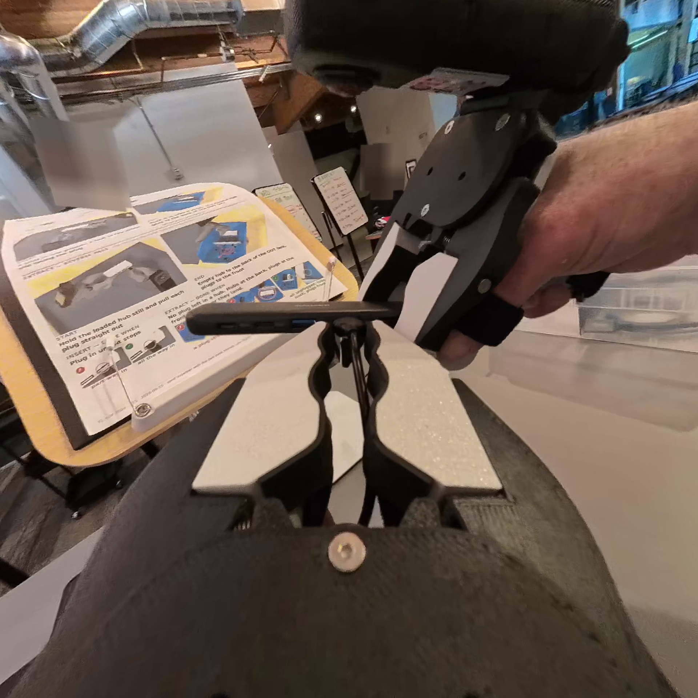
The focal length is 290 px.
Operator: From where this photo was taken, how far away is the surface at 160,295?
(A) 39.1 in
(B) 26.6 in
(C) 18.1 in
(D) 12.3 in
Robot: (D) 12.3 in
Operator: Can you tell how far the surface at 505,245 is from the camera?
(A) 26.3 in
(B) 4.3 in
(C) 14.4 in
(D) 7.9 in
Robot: (B) 4.3 in
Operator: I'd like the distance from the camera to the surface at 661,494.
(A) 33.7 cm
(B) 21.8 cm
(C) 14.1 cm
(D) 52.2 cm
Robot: (B) 21.8 cm
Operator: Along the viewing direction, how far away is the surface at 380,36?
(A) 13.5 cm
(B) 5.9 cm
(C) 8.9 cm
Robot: (C) 8.9 cm
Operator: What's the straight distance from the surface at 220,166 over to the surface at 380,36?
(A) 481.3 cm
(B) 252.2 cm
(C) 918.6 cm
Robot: (A) 481.3 cm
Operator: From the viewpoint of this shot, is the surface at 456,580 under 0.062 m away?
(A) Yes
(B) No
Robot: (A) Yes
